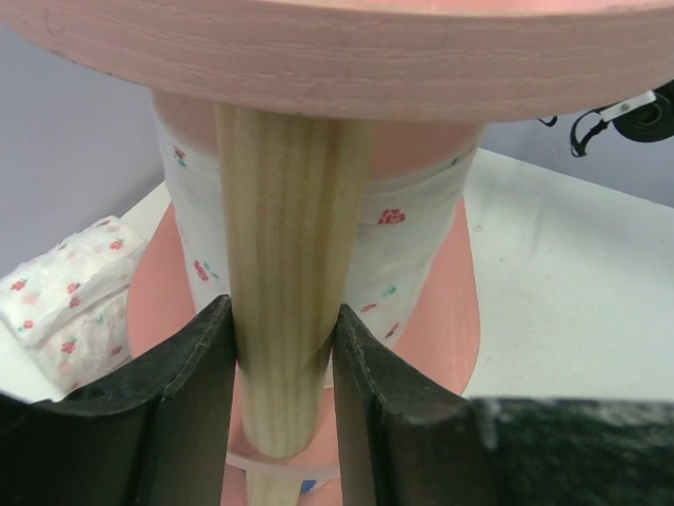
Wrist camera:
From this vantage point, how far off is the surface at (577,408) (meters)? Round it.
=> 0.03 m
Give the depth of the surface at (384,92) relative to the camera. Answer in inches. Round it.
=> 2 in
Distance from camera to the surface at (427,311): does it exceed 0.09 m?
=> Yes
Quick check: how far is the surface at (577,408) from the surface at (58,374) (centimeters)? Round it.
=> 36 cm
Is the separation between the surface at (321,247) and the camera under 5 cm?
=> No
